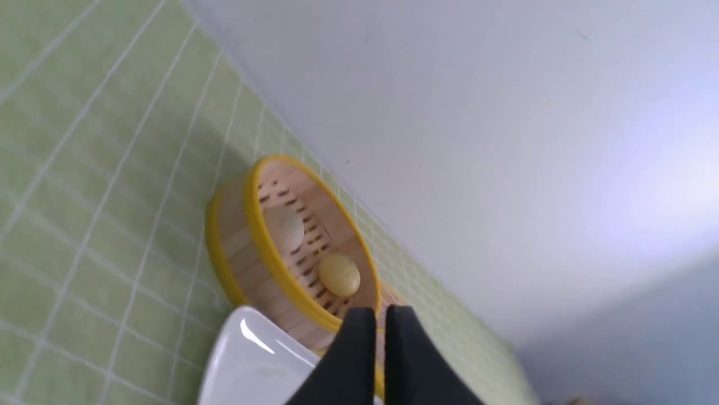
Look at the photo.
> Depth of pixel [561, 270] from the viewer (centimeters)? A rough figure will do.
110
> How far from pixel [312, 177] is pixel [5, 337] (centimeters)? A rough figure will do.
39
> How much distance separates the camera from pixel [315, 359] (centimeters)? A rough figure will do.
53
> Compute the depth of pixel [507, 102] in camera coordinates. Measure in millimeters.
827
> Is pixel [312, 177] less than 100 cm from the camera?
yes
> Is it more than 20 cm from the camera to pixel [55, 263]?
yes
